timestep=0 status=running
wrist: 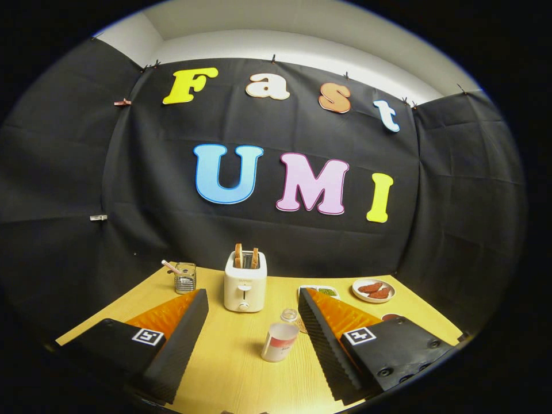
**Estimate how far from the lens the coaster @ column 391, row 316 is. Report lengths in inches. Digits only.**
17.2

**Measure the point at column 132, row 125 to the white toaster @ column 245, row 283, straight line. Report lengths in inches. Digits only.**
40.3

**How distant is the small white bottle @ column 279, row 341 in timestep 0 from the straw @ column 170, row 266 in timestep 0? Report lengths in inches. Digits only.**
15.4

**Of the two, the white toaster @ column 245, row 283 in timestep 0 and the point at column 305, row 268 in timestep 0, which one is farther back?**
point at column 305, row 268 in timestep 0

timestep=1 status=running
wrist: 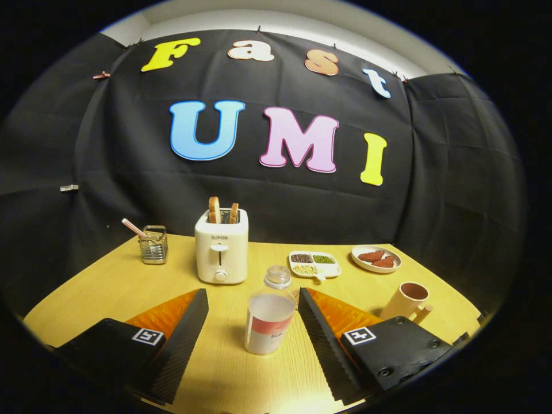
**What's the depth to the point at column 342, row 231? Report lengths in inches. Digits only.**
34.2

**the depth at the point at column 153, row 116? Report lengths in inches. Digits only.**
22.9

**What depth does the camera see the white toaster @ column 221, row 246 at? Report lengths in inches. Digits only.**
14.3

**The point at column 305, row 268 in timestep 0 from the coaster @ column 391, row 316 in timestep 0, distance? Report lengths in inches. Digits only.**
20.3

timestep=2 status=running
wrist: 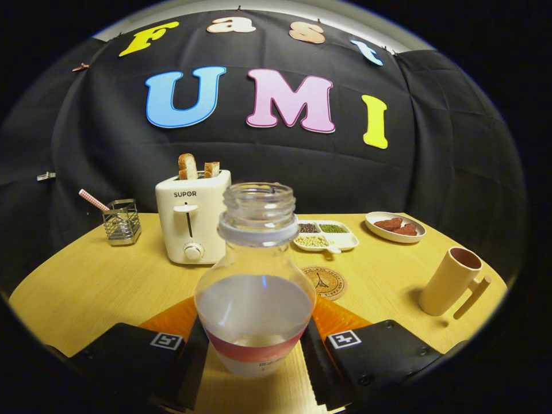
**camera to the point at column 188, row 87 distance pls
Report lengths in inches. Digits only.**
19.4

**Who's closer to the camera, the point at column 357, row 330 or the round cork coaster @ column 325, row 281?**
point at column 357, row 330

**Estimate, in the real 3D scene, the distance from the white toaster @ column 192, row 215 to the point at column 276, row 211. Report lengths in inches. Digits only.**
8.7

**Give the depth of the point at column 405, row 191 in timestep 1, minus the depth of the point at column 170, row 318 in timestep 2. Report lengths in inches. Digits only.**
33.8

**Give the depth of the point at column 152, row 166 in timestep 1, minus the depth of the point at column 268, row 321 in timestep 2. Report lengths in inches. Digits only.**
21.4

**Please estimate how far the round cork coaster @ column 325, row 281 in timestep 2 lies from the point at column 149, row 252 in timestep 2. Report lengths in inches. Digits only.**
13.2

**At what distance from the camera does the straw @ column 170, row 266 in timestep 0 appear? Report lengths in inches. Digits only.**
18.3

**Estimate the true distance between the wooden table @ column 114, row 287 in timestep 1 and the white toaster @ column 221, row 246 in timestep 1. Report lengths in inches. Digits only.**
11.3

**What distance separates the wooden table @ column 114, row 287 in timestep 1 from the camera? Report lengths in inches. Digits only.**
10.4

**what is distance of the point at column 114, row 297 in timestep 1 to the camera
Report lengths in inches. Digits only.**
9.1

